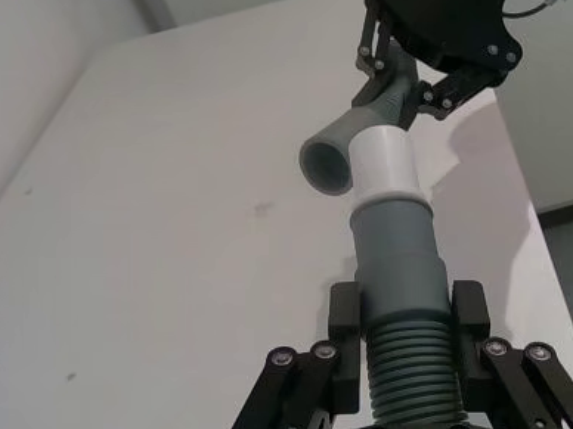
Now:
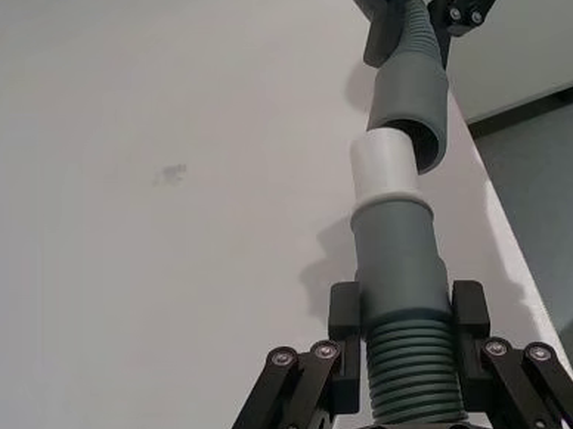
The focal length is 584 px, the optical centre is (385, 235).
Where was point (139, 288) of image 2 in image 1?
[221, 300]
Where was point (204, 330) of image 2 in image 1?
[271, 341]
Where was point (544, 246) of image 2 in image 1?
out of view
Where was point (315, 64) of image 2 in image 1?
hidden
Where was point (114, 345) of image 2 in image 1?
[193, 346]
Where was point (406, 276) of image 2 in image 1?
moved
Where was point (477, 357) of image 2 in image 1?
on the gripper
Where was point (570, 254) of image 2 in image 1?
out of view
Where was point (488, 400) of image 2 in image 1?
on the gripper
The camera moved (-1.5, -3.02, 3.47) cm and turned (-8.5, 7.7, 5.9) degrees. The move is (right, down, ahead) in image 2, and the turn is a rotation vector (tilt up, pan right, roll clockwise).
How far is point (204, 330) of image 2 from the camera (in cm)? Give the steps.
Same point in image 1: (271, 341)
Lens distortion: small
Corrected for the turn = (271, 341) rotated by (8.5, -7.7, -5.9) degrees = (197, 271)
Shift in y = 271 - 330 = -59 px
Pixels from centre = 271 - 235 = 36 px
Depth = (focal length * move down - pixels from centre * move ahead) / shift = (584 * (-3.02) - 36 * 3.47) / (-59) = (-1763.68 - 124.92) / (-59) = -1888.6 / (-59) = 32.0 cm
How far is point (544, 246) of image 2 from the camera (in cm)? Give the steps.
Same point in image 1: out of view, so can't triangulate
Depth: about 112.6 cm
